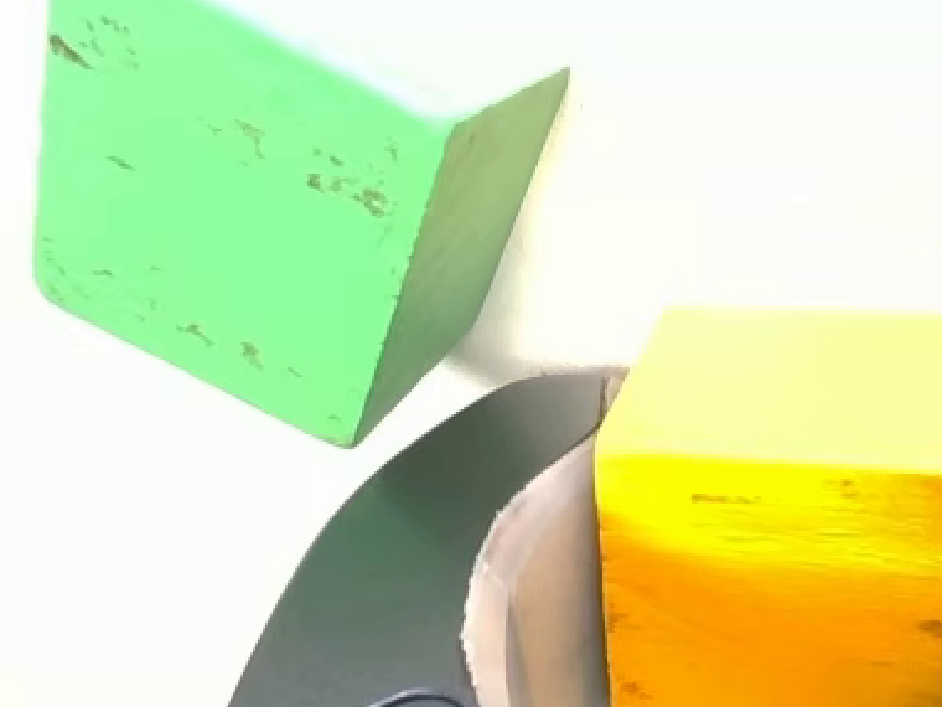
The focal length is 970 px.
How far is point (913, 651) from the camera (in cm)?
9.8
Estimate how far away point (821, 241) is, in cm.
12.4
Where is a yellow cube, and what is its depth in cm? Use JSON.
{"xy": [801, 467], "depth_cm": 9.1}
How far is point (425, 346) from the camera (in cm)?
11.7
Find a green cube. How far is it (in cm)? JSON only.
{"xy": [283, 219], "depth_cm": 9.5}
